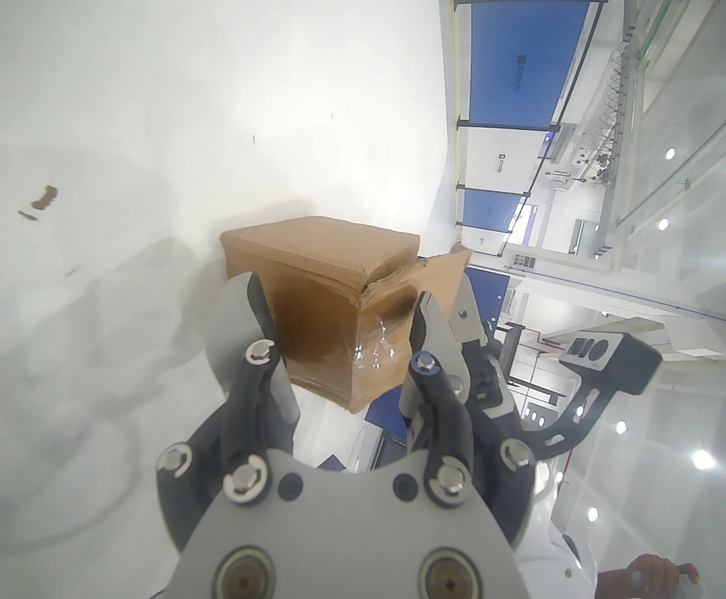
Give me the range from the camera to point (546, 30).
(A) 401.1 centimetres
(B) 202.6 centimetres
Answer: (B) 202.6 centimetres
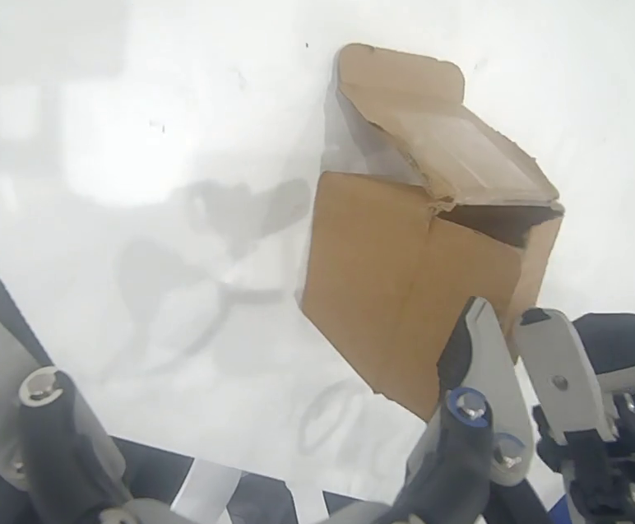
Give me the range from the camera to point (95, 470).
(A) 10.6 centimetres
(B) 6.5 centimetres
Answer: (B) 6.5 centimetres
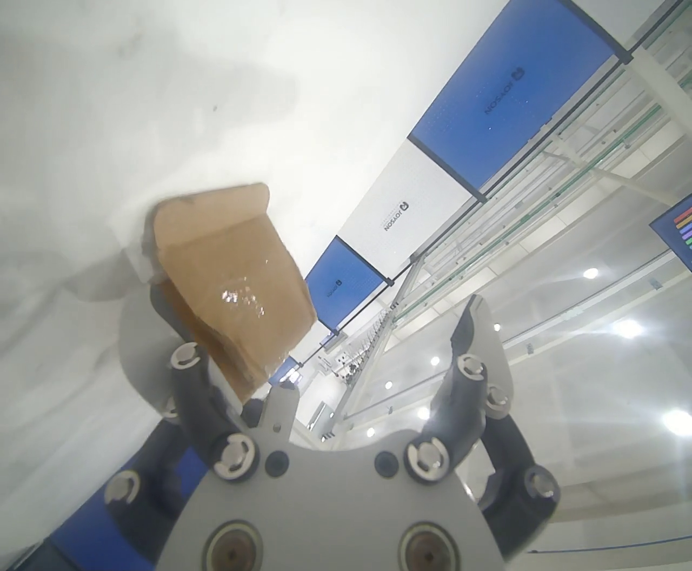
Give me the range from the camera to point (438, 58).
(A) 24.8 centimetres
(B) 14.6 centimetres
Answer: (A) 24.8 centimetres
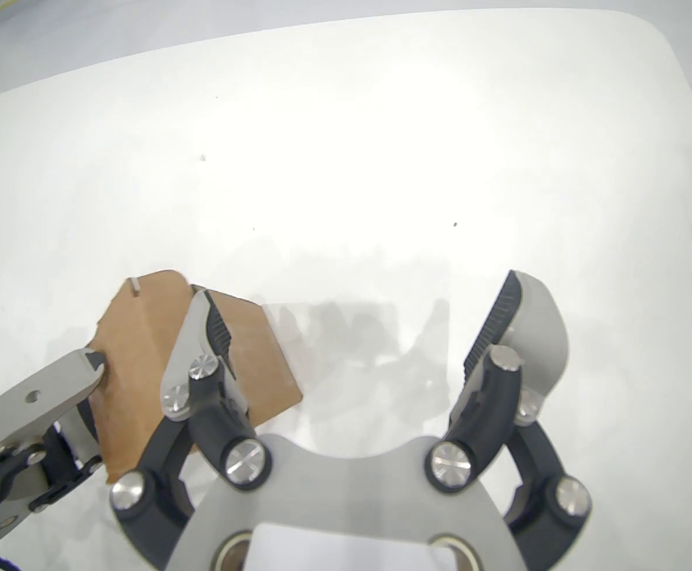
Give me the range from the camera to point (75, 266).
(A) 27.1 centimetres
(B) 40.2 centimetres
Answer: (A) 27.1 centimetres
